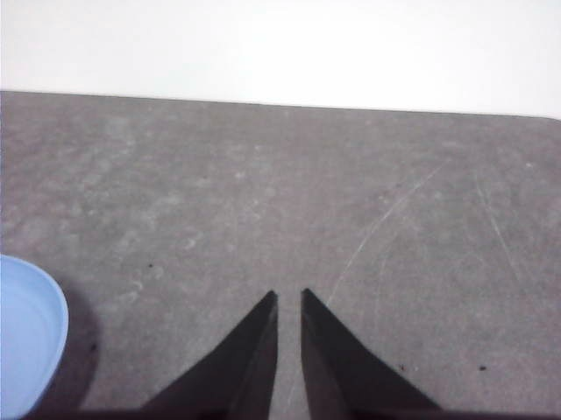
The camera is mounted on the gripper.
The spot at pixel (437, 351) and the spot at pixel (181, 320): distance, in centimetres?
Answer: The direct distance between the spot at pixel (437, 351) and the spot at pixel (181, 320) works out to 17.7 cm.
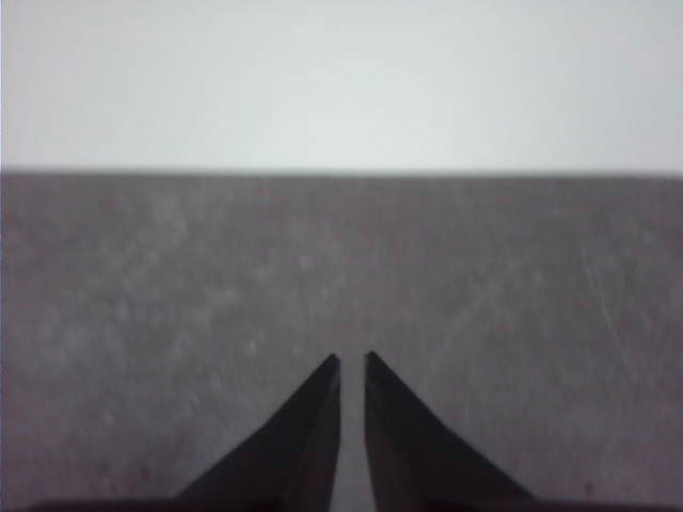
The spot at pixel (648, 180) and the spot at pixel (429, 218): distance, in centimetres?
Answer: The direct distance between the spot at pixel (648, 180) and the spot at pixel (429, 218) works out to 37.6 cm.
